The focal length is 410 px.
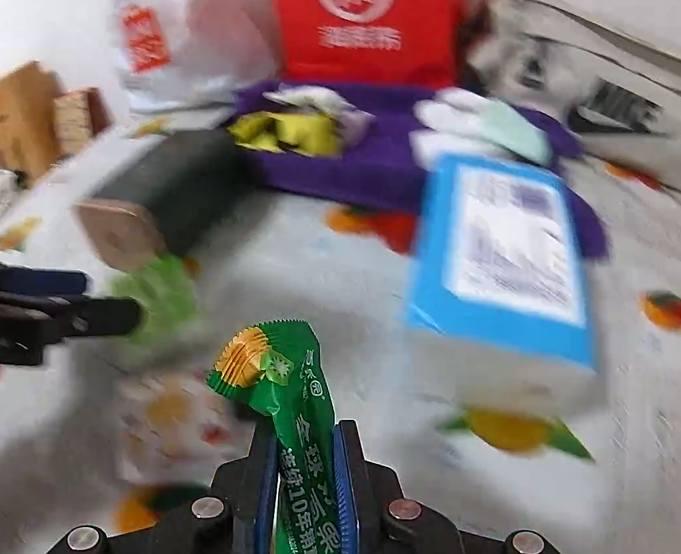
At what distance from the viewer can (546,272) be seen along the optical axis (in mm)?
179

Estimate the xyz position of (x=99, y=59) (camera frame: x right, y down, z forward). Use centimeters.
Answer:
(-51.8, -51.1, 69.7)

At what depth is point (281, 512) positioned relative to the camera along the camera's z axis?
0.09 m

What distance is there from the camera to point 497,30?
1.295 ft

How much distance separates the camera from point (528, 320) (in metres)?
0.16

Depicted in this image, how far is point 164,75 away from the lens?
0.47 meters

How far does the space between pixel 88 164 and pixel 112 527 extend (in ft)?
1.53

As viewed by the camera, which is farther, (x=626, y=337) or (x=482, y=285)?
(x=626, y=337)

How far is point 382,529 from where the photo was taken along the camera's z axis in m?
0.07

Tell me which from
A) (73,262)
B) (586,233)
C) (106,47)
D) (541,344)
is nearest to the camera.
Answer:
(541,344)

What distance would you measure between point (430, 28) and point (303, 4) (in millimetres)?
163

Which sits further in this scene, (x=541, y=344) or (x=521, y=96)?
(x=521, y=96)

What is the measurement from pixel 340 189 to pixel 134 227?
0.509 feet

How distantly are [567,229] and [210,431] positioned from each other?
0.722 ft

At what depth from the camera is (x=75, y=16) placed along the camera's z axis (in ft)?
2.05

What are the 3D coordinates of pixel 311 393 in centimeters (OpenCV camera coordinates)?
(-0.8, 3.4, 11.6)

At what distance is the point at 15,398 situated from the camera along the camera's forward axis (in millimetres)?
199
